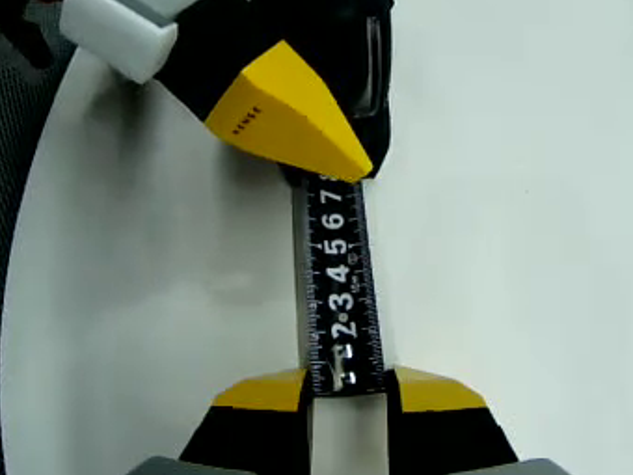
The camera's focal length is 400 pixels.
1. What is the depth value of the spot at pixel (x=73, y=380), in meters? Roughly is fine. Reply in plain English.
The spot at pixel (x=73, y=380) has a depth from the camera of 0.14m.
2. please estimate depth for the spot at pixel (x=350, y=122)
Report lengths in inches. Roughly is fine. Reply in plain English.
The distance from the camera to the spot at pixel (x=350, y=122) is 5in.
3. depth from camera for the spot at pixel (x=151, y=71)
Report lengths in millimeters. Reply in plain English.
The camera sees the spot at pixel (x=151, y=71) at a depth of 91mm.
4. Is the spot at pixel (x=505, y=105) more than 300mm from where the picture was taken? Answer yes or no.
no
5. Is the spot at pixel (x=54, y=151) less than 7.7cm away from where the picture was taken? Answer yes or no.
no
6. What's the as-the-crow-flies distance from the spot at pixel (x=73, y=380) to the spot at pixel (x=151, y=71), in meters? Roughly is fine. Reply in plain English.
The spot at pixel (x=151, y=71) lies at a distance from the spot at pixel (x=73, y=380) of about 0.13m.
